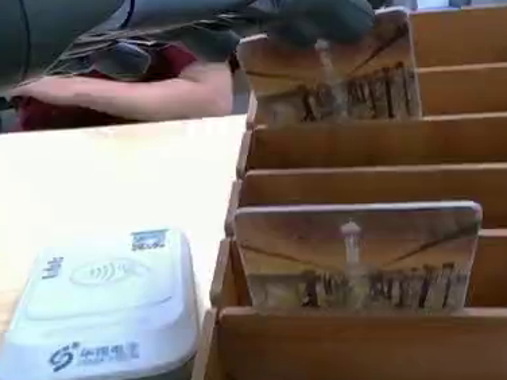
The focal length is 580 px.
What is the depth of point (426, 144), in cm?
20.0
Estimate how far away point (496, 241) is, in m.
0.159
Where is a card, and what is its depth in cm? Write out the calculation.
Location: (382, 256)
Edges: (242, 256), (472, 256)
Size in the image = 472 - 242 = 230 px
Physical size ≈ 5.4 cm
Depth = focal length × physical size / size in the image = 580 × 5.4 / 230 = 13.6 cm
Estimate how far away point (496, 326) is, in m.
0.144
